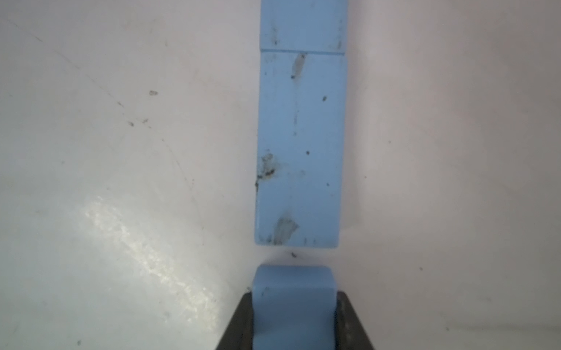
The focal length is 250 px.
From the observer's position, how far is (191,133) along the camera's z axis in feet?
0.312

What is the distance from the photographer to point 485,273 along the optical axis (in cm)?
9.6

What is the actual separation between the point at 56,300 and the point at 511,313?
182 millimetres

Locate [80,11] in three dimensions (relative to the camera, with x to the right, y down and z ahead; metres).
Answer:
(-0.074, -0.056, 0.093)

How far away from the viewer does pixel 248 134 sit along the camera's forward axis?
0.312ft

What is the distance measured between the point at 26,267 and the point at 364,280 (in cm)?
13.1

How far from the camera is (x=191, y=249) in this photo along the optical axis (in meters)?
0.099

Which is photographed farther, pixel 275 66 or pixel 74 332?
pixel 74 332

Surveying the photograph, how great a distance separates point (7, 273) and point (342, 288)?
5.13 inches

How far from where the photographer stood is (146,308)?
0.330ft

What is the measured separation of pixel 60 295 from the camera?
0.100m

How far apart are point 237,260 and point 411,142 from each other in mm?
81

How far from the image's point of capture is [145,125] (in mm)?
95

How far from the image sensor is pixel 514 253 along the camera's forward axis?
0.095 metres

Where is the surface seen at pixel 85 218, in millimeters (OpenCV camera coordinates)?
(-75, 15, 98)

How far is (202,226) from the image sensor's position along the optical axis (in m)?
0.098

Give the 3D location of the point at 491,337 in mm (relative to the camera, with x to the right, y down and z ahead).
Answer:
(87, 62, 98)

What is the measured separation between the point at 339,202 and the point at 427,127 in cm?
4.7

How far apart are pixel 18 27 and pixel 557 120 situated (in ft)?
0.688
